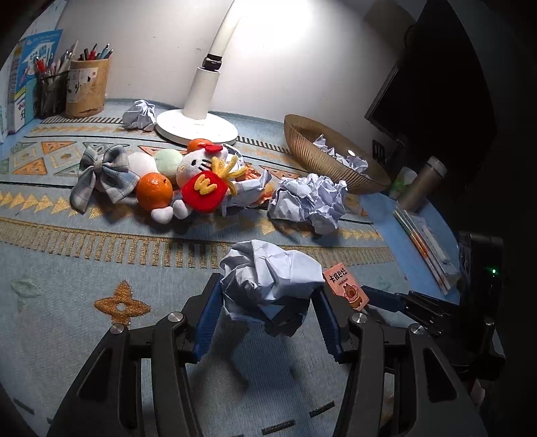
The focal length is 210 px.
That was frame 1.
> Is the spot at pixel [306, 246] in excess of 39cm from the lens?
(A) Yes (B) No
B
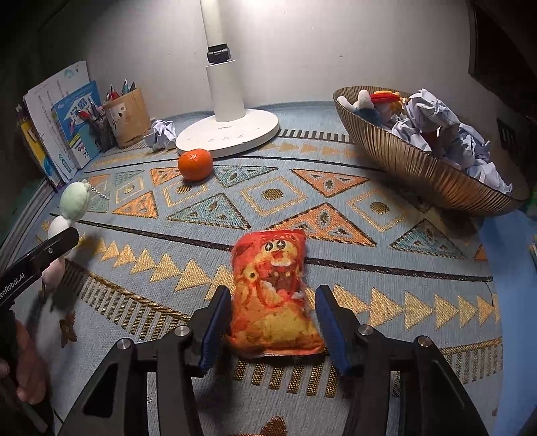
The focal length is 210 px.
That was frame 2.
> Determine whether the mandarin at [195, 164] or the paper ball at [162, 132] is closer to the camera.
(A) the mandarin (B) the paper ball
A
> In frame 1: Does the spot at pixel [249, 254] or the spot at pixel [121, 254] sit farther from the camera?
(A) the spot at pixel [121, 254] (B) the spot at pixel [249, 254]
A
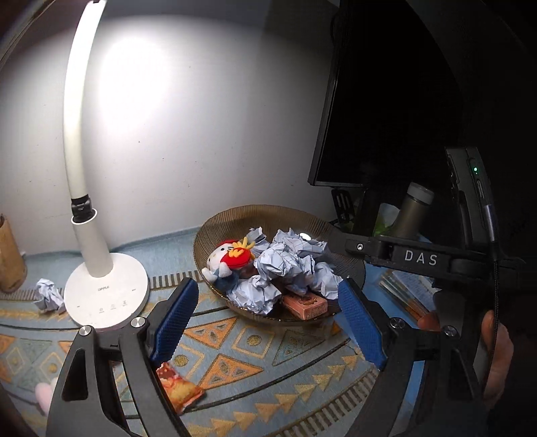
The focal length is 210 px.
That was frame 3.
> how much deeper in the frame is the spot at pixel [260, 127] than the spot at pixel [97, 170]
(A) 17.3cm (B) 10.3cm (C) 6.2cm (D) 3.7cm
B
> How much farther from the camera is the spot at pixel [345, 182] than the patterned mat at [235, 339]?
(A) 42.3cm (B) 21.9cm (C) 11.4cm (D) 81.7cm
C
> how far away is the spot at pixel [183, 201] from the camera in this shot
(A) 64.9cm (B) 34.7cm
B
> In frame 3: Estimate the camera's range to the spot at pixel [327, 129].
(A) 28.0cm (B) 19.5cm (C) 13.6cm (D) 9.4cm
A
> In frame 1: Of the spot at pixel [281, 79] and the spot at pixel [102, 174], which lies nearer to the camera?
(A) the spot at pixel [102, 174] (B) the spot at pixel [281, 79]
A
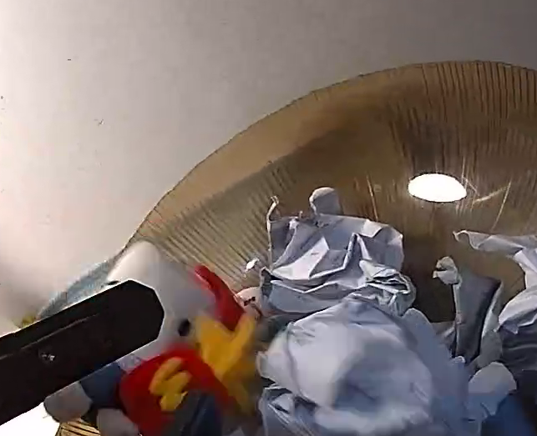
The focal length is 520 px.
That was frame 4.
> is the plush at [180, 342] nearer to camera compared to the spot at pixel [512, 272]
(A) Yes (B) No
B
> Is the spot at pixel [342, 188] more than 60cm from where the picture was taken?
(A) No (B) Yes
A
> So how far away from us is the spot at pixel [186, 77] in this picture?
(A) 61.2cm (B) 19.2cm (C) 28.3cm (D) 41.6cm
C
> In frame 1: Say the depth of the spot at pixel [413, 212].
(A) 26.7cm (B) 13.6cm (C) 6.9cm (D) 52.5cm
D
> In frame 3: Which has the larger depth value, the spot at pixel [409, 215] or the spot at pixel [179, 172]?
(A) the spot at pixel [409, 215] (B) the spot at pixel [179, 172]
A
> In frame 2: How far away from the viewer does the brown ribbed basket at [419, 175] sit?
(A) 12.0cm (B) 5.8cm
A
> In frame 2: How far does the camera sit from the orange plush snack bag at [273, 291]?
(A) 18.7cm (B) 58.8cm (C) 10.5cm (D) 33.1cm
C
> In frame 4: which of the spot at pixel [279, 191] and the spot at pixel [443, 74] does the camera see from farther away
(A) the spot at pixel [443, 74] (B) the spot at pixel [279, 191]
B
